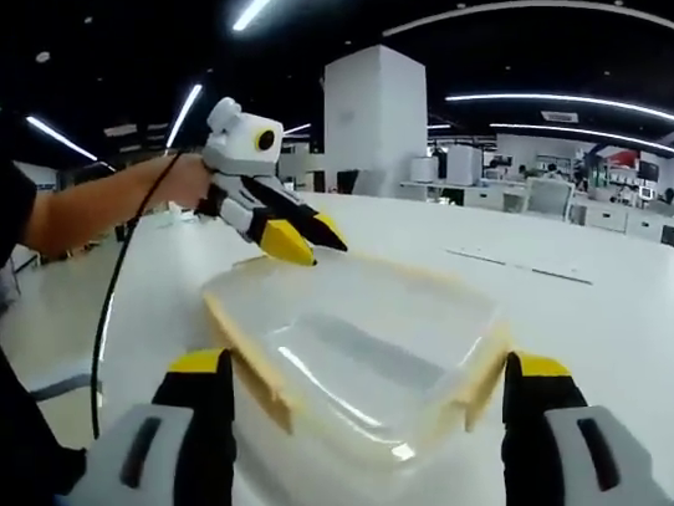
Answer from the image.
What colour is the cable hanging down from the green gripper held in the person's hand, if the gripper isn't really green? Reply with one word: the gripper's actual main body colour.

White

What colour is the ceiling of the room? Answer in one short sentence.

The ceiling is black.

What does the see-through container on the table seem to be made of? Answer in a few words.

Clear plastic

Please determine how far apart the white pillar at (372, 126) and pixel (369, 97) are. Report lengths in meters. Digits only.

0.39

